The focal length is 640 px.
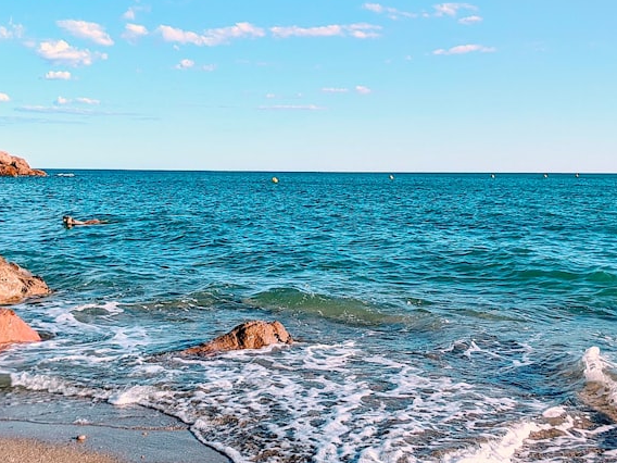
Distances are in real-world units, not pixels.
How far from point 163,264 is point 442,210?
27.5 metres

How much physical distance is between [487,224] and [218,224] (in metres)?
13.4

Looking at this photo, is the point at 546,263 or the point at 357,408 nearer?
the point at 357,408

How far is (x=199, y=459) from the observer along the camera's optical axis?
633cm

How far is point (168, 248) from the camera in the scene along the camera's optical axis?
74.8 feet

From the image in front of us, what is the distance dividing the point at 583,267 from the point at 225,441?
14.6 m

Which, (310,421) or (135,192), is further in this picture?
(135,192)

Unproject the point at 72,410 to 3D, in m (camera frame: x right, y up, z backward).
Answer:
(-2.90, -2.20, -7.69)

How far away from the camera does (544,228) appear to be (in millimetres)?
29863

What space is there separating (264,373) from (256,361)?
63cm

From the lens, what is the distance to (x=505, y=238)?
2583cm

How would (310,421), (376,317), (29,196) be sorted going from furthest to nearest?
(29,196), (376,317), (310,421)

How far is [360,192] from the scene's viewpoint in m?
71.7

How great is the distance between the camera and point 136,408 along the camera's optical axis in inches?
308

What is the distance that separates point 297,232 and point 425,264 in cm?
1007

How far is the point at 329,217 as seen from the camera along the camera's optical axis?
1453 inches

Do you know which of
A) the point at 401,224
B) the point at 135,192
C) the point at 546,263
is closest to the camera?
the point at 546,263

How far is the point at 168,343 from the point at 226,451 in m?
4.77

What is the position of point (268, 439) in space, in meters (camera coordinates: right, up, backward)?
(-0.44, -2.29, -6.90)

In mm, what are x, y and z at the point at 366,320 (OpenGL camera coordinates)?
(1195, -1839, -13123)

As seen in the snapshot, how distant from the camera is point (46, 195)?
53360 millimetres

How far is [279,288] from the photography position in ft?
52.1

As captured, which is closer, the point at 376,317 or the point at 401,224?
the point at 376,317
